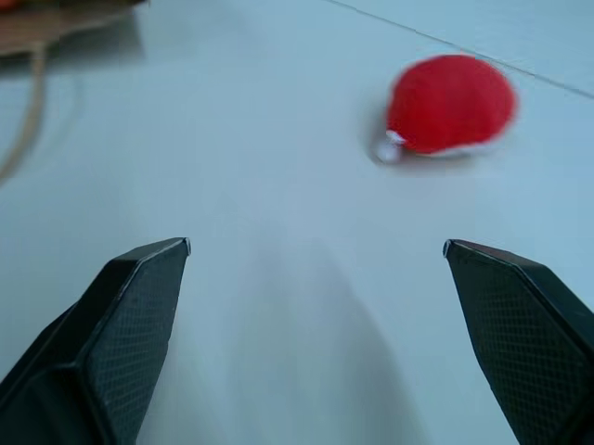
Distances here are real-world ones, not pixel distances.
* **range the spot at (x=134, y=327) to the spot at (x=280, y=305):** 8 cm
* **the spot at (x=146, y=354) observed depth:** 7 cm
* **depth to the spot at (x=415, y=398):** 12 cm
* **the spot at (x=211, y=404)/the spot at (x=280, y=305) closer to camera:** the spot at (x=211, y=404)
